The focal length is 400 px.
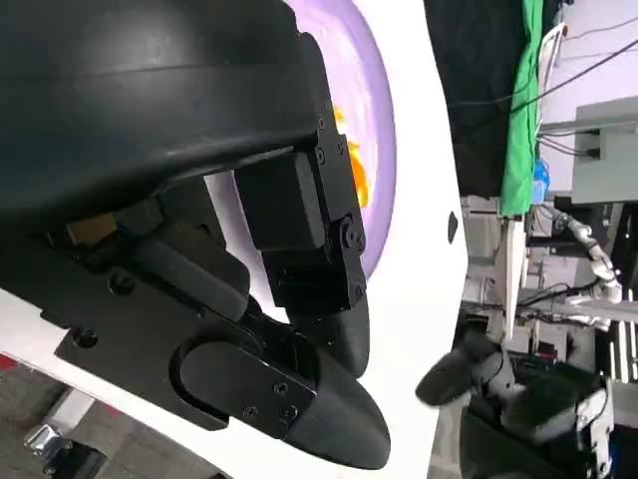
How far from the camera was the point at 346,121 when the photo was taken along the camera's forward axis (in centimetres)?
27.7

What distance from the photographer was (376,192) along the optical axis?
31.0 centimetres

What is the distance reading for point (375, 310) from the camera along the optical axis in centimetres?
37.9

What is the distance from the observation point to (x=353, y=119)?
11.19 inches

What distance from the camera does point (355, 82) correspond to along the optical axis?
282 millimetres

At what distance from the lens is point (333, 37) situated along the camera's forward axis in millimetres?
255

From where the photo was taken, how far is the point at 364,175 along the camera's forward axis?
296mm
